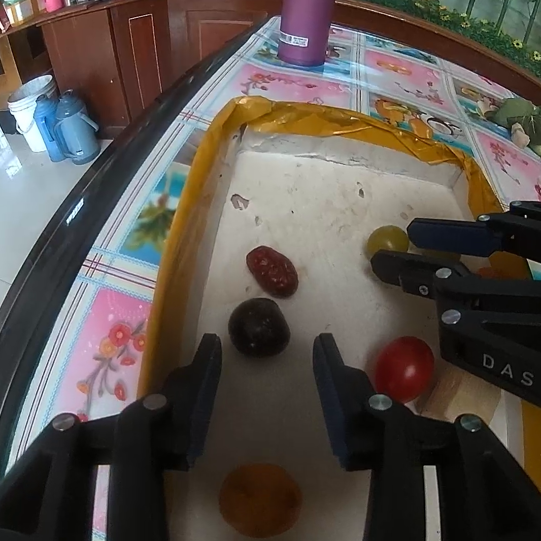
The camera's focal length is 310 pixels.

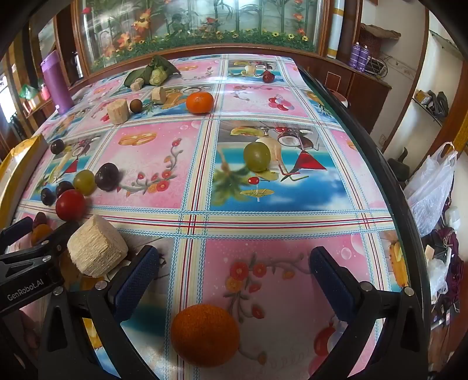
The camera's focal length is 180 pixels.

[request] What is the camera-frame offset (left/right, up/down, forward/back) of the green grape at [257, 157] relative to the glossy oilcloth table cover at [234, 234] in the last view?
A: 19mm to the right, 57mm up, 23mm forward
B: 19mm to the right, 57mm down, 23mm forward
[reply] A
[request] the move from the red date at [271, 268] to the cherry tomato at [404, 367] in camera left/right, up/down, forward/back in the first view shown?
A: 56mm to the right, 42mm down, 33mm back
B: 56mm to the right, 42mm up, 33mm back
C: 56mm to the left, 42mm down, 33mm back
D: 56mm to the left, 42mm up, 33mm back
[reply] A
